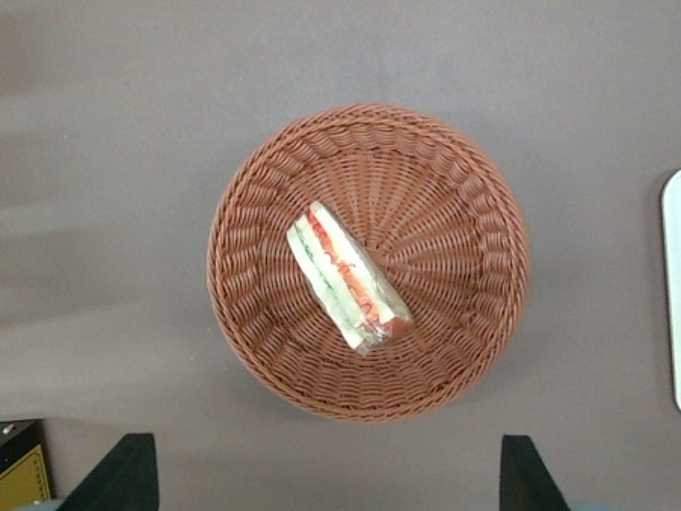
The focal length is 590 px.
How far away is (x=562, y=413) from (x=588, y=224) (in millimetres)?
197

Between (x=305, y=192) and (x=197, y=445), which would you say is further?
(x=197, y=445)

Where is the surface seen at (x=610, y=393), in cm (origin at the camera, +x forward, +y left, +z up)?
(58.6, -27.9, -14.2)

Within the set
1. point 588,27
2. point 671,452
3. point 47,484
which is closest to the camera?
point 588,27

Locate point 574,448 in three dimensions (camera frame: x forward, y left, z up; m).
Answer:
(0.597, -0.245, -0.202)

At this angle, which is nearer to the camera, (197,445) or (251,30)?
(251,30)

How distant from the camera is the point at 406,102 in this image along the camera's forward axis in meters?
0.562

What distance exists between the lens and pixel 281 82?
0.570m

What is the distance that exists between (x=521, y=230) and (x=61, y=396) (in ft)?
1.647

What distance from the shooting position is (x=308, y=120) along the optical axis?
51.8 cm

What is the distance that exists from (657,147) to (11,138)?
63.6cm

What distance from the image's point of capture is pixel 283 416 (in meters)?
0.618

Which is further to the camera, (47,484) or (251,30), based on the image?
(47,484)

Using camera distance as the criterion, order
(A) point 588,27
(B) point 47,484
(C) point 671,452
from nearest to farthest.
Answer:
(A) point 588,27 → (C) point 671,452 → (B) point 47,484

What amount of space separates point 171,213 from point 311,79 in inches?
7.60

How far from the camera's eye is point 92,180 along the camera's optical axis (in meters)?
0.599

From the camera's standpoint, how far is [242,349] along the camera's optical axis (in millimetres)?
557

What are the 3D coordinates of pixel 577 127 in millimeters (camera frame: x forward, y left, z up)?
(552, -229, 124)

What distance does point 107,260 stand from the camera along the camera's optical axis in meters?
0.609

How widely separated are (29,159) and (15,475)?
1.016ft

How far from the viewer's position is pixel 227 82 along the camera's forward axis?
57.4 cm

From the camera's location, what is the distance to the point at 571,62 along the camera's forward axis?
1.786 ft

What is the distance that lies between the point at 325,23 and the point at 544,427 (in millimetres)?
461
